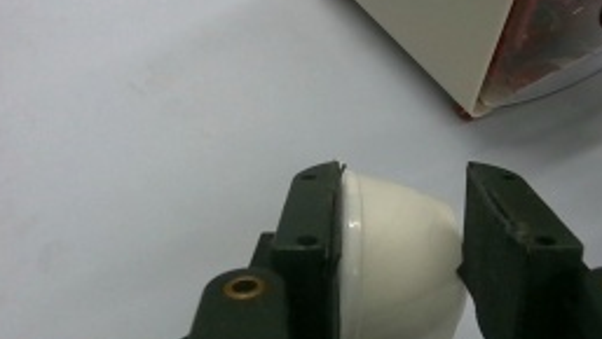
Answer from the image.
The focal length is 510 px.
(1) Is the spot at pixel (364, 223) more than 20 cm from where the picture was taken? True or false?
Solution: false
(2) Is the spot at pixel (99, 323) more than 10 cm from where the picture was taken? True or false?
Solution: true
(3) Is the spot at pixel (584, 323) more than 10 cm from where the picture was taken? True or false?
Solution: false
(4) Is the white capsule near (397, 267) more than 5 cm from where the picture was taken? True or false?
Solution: true
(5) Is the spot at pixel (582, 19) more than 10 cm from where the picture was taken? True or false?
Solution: true
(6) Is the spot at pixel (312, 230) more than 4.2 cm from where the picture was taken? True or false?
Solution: true
